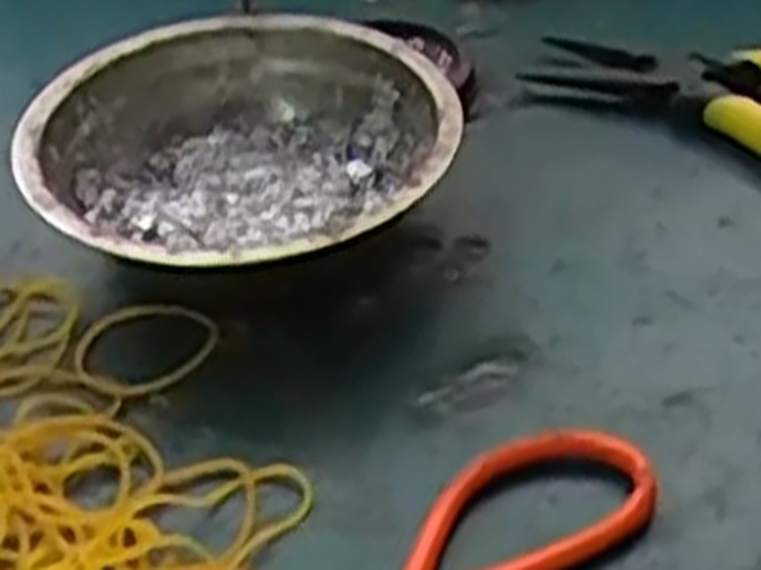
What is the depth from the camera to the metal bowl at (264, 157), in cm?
42.3
